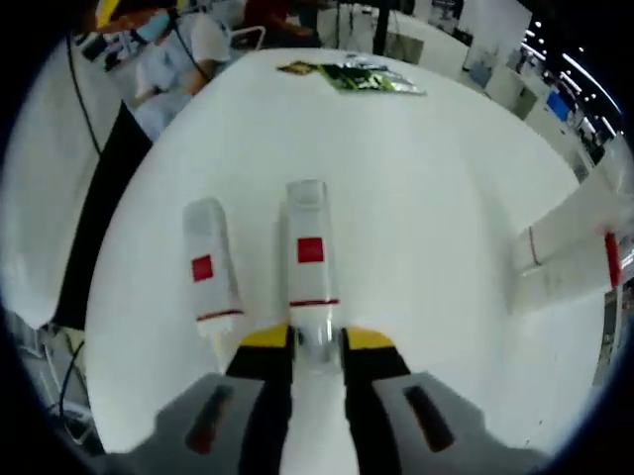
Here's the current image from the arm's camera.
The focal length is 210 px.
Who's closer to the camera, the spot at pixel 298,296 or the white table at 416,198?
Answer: the spot at pixel 298,296
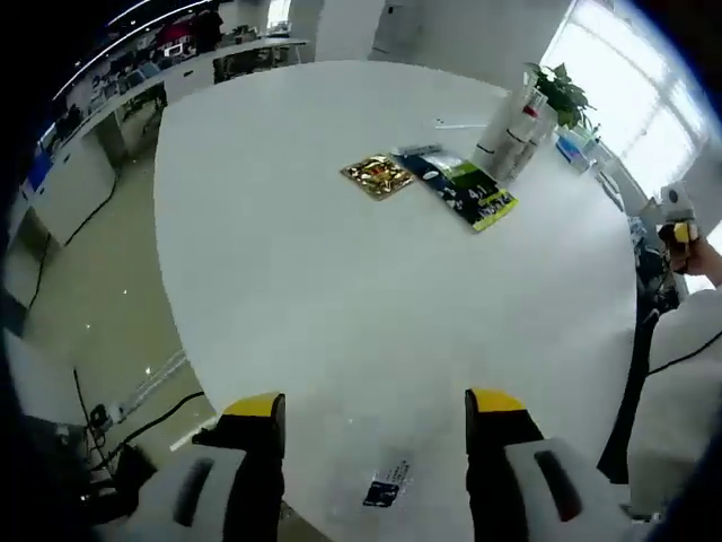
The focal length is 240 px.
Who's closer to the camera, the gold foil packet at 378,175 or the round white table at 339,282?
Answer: the round white table
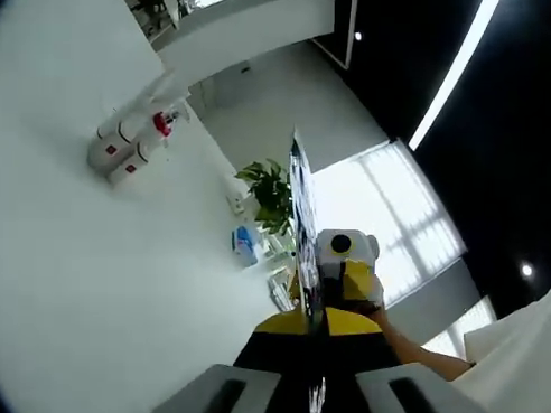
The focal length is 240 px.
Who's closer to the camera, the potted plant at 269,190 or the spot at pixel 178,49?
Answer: the potted plant at 269,190
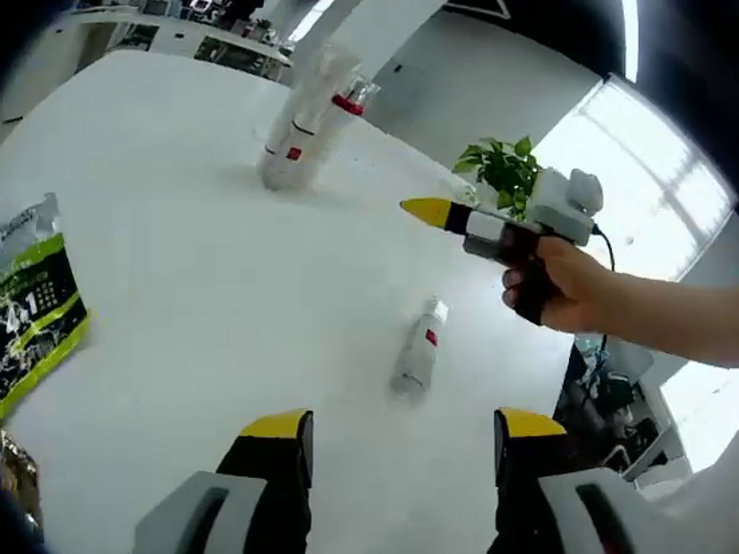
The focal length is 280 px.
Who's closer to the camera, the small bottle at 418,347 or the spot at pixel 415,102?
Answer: the small bottle at 418,347
